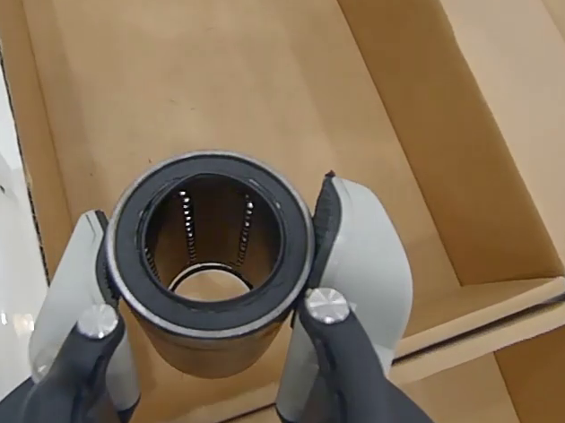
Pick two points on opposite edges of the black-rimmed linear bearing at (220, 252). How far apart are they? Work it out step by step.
Real span ≈ 5.0 cm
Opposite edges: (135, 315), (298, 197)
Span in the image = √((298 − 135)² + (315 − 197)²) = 201 px
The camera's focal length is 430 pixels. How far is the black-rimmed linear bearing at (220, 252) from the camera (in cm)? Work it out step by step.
Depth = focal length × real span / span in the image = 430 × 5.0 / 201 = 10.7 cm
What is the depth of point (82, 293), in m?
0.099
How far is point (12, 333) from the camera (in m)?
0.134
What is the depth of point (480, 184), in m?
0.215
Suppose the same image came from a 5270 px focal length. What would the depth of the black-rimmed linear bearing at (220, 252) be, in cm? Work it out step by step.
Depth = focal length × real span / span in the image = 5270 × 5.0 / 201 = 131.1 cm
